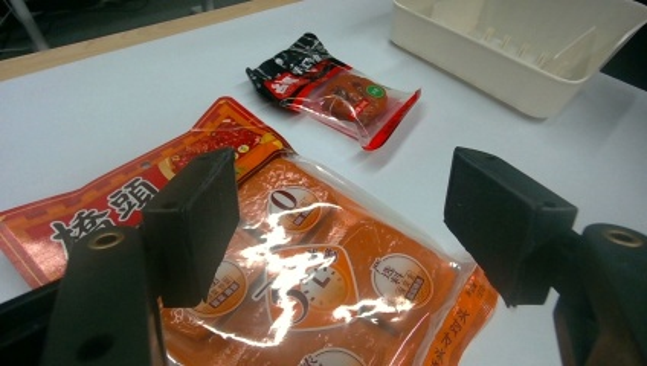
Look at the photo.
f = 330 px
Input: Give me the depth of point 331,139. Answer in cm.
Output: Around 29.3 centimeters.
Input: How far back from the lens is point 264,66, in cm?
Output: Around 33.1 centimeters.
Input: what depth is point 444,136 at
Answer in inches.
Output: Around 12.3 inches.
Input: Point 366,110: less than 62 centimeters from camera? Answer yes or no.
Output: Yes.
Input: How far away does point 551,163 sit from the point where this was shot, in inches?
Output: Around 12.0 inches.
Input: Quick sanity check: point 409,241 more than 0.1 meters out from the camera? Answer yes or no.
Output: Yes.
